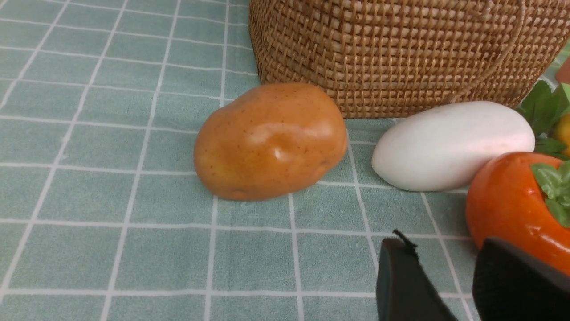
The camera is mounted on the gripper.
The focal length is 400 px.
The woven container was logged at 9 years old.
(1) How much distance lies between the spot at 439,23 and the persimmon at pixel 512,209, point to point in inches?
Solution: About 5.4 in.
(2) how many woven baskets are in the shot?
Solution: just one
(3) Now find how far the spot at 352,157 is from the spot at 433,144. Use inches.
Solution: About 2.4 in.
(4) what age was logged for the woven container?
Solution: It was logged at 9 years old.
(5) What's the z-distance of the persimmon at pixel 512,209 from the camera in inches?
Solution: About 8.4 in.
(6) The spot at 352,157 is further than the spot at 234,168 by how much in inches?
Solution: About 3.2 in.
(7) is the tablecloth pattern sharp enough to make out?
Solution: yes, lines are clear
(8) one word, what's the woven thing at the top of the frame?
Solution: basket
